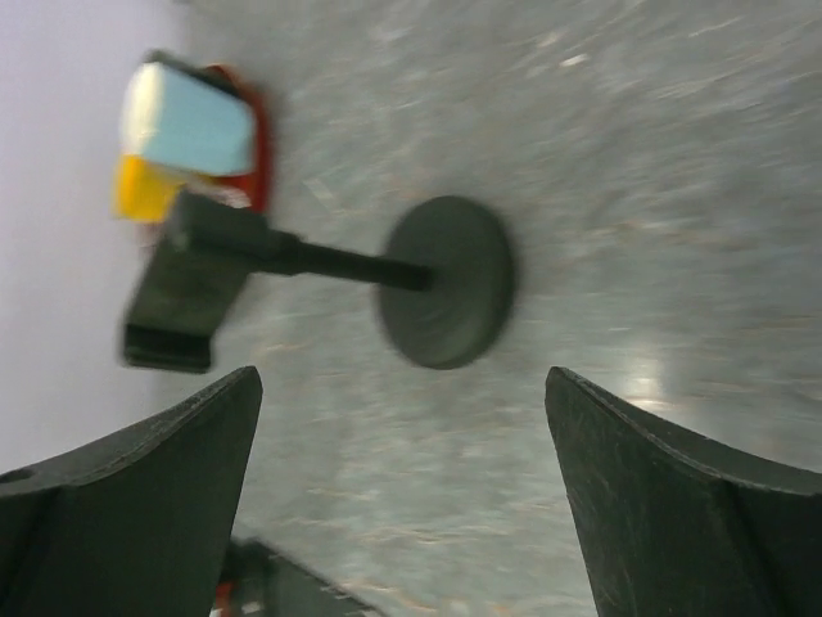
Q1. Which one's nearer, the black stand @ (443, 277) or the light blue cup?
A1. black stand

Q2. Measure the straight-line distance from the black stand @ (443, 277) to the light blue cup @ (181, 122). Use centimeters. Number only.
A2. 29.6

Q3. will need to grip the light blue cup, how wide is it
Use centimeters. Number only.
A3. 8.0

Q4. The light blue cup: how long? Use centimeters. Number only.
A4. 11.9

